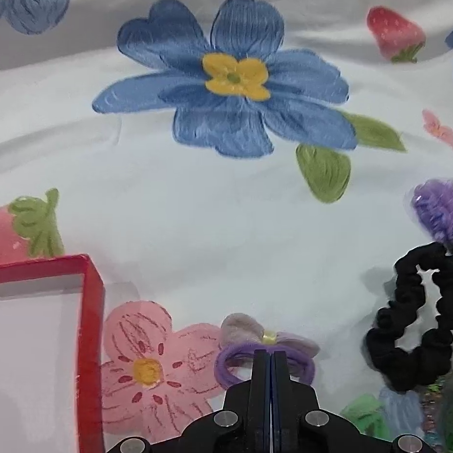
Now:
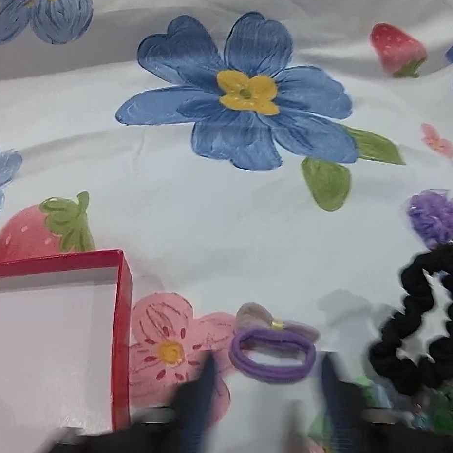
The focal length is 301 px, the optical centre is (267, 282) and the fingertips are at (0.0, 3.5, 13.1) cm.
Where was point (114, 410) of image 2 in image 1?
[81, 440]
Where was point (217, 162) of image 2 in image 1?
[201, 150]
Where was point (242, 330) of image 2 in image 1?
[229, 346]
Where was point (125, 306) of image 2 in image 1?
[94, 318]
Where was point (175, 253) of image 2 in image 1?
[151, 254]
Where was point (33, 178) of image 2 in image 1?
[4, 176]
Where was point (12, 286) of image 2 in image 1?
out of view
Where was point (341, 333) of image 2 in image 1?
[345, 344]
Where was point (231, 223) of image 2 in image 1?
[216, 218]
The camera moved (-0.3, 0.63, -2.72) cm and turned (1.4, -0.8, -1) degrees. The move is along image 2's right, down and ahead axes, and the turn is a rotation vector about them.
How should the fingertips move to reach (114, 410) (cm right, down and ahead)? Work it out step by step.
Same point in image 1: (81, 440)
Lens distortion: too large to triangulate
Depth by eye: about 11.6 cm
Right of the camera: about -7.0 cm
Down from the camera: about 5.9 cm
From the fingertips = (right, down, depth) - fingertips = (-7.0, 5.9, 11.6) - (0.0, 3.5, 13.1) = (-7.0, 2.4, -1.5) cm
Between the fingers? no
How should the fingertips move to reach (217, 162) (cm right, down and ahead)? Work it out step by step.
Same point in image 1: (201, 150)
Lens distortion: too large to triangulate
Depth by eye: about 23.9 cm
Right of the camera: about -4.3 cm
Down from the camera: about -10.2 cm
From the fingertips = (right, down, depth) - fingertips = (-4.3, -10.2, 23.9) - (0.0, 3.5, 13.1) = (-4.3, -13.7, 10.8) cm
Between the fingers? no
